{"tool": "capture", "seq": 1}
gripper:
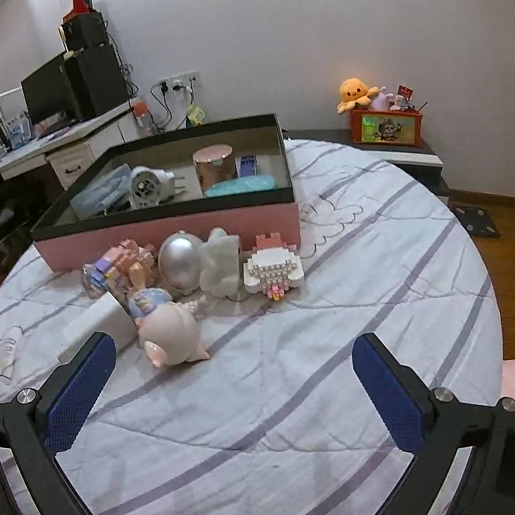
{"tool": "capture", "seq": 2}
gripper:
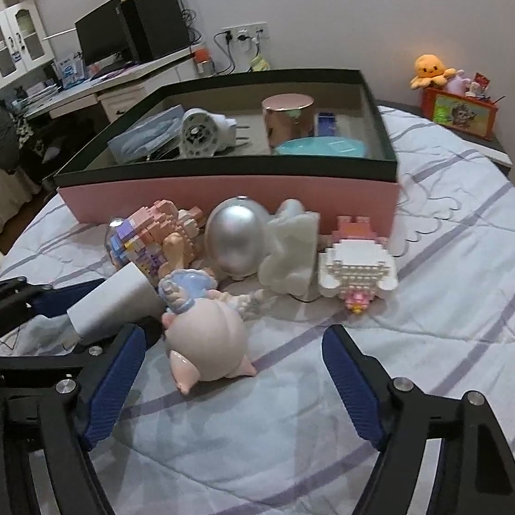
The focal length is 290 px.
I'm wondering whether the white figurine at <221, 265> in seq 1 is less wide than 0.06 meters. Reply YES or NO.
YES
